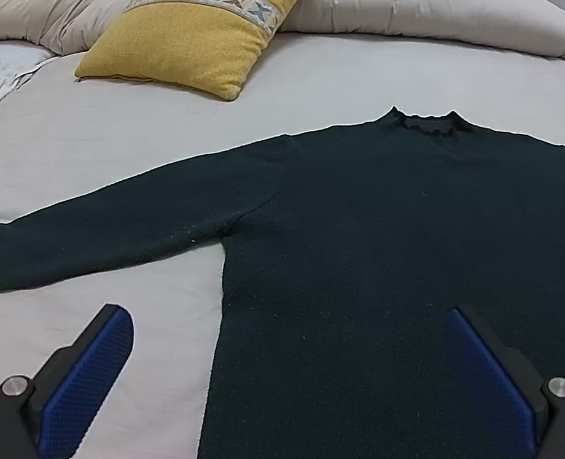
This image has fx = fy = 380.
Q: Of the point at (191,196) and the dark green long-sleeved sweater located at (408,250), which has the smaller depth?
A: The dark green long-sleeved sweater located at (408,250) is nearer the lens.
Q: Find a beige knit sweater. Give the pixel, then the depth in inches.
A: I don't see any beige knit sweater in this image.
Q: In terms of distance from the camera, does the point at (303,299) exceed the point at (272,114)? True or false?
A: false
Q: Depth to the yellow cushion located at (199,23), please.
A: Roughly 22.8 in.
